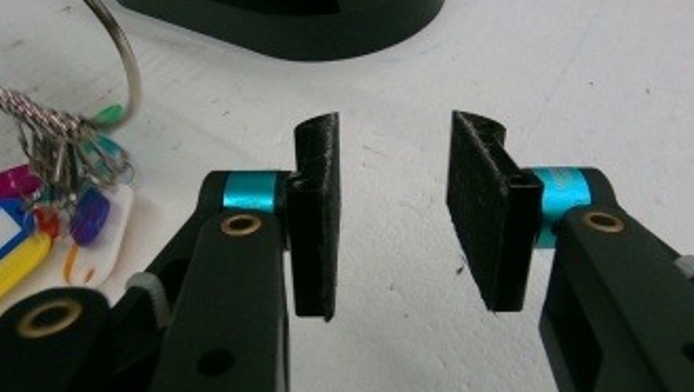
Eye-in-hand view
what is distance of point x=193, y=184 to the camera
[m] roughly 0.219 m
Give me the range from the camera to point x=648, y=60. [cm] roughly 23.5 cm
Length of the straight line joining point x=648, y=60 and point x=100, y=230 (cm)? roughly 28.4 cm
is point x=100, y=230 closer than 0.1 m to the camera no
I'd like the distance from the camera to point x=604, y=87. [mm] roughly 225 mm
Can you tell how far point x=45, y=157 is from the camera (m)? roughly 0.201 m
